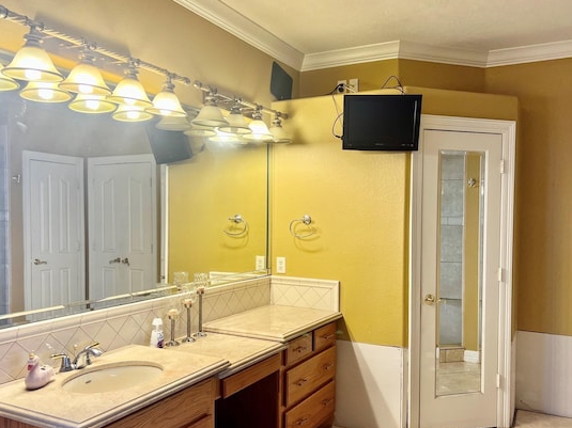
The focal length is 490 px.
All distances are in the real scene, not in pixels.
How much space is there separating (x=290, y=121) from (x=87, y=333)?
6.81 ft

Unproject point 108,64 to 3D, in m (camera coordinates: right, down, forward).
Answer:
(-0.82, -0.69, 2.28)

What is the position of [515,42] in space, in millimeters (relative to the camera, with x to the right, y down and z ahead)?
(1652, -1236, 3608)

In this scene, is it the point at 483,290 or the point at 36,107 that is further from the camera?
the point at 483,290

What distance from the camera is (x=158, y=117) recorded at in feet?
8.61

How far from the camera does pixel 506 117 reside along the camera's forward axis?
344cm

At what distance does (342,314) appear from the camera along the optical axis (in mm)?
3391

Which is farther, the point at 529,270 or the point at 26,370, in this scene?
the point at 529,270

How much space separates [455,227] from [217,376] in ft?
6.49

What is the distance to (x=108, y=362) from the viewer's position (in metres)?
2.08

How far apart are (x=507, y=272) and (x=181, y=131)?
7.76 feet

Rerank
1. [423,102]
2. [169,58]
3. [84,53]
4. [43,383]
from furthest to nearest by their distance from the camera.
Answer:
[423,102] > [169,58] > [84,53] > [43,383]

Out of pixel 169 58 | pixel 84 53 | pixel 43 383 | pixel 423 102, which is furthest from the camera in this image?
pixel 423 102

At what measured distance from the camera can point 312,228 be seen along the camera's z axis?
3.49m

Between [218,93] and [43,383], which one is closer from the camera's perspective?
[43,383]

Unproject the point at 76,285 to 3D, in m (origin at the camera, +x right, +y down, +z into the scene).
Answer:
(-0.93, 0.32, 2.17)

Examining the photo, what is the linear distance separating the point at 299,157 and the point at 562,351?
241cm

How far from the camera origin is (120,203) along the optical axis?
244 centimetres

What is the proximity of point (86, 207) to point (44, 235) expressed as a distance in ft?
0.83

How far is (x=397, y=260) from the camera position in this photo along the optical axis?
10.6ft

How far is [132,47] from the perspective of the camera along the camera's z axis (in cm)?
244

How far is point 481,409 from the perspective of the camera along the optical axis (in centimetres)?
337

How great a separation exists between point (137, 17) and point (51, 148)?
843 mm
